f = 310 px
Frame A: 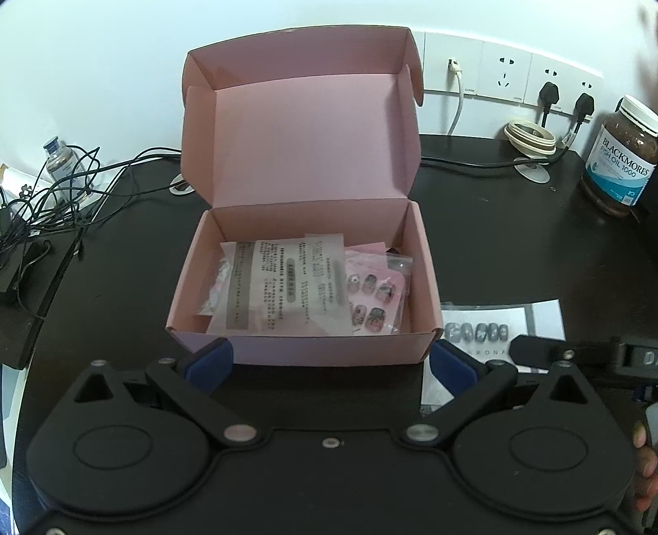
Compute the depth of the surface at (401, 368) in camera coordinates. Roughly 0.215 metres from the viewpoint.
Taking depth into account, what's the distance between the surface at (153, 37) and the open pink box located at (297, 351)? Straight line: 0.456 metres.
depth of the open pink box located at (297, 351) Looks like 0.196 metres.
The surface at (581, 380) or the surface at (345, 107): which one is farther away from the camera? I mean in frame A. The surface at (345, 107) is deeper.
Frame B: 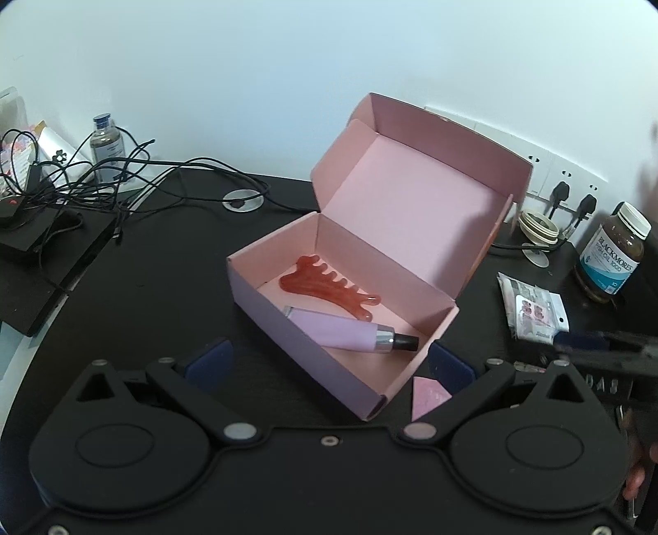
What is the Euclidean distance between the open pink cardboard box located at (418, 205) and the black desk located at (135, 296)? roughly 0.309 metres
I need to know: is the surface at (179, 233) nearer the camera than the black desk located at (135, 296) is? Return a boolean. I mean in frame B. false
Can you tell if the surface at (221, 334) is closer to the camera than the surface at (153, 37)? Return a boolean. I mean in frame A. true
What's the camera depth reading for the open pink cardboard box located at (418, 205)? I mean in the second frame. About 0.290 metres.
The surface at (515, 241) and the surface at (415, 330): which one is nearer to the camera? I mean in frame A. That would be the surface at (415, 330).
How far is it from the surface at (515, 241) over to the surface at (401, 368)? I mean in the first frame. approx 0.185 metres
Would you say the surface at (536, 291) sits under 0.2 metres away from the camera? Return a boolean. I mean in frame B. false
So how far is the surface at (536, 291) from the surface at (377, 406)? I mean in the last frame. Close to 0.312 metres.
